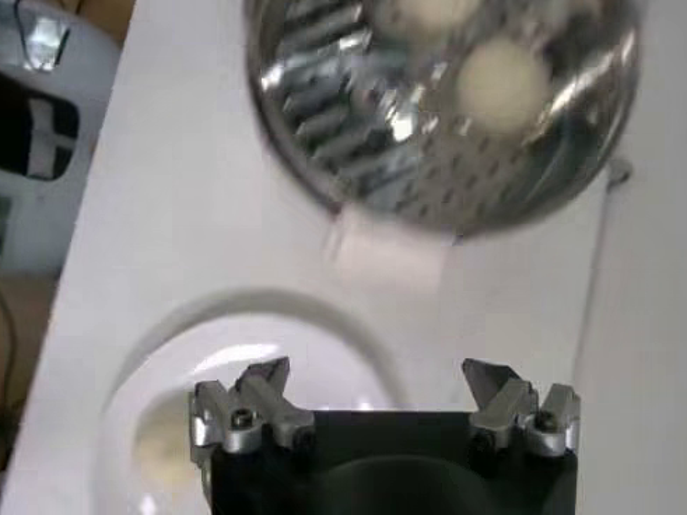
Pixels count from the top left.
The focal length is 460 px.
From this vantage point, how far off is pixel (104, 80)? about 97.5 centimeters
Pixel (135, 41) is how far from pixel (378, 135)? about 30.6 centimeters
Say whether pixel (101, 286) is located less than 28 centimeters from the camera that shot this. no
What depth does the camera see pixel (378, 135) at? about 37.9 centimeters
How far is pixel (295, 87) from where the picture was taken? about 36.9 centimeters
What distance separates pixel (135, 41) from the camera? about 49.5 centimeters
